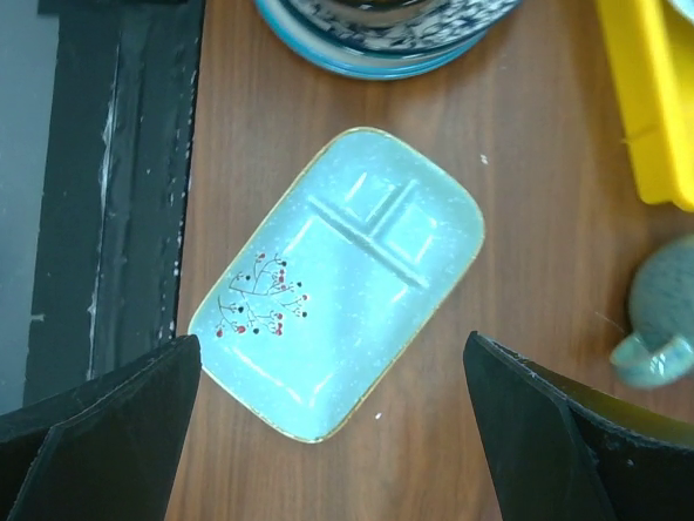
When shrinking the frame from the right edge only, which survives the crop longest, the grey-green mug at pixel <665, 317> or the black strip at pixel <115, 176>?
The black strip.
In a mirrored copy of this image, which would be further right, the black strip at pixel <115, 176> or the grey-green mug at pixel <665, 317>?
The black strip.
